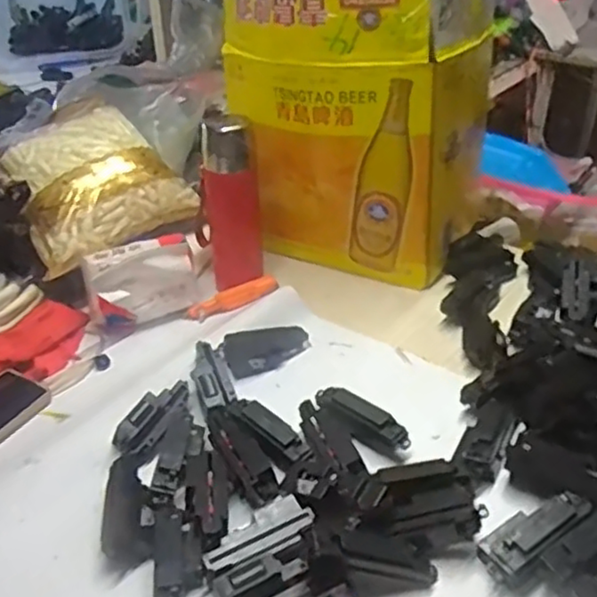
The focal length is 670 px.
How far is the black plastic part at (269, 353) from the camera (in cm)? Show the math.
Edges: (223, 360), (308, 338)
Actual size ≈ 10.1 cm
Size in the image = √((308 − 223)² + (360 − 338)²) = 88 px
Distance = focal length × actual size / size in the image = 670 × 10.1 / 88 = 76.9 cm
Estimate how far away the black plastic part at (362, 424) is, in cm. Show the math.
Edges: (316, 394), (409, 446)
Actual size ≈ 10.5 cm
Size in the image = √((409 − 316)² + (446 − 394)²) = 107 px
Distance = focal length × actual size / size in the image = 670 × 10.5 / 107 = 65.7 cm
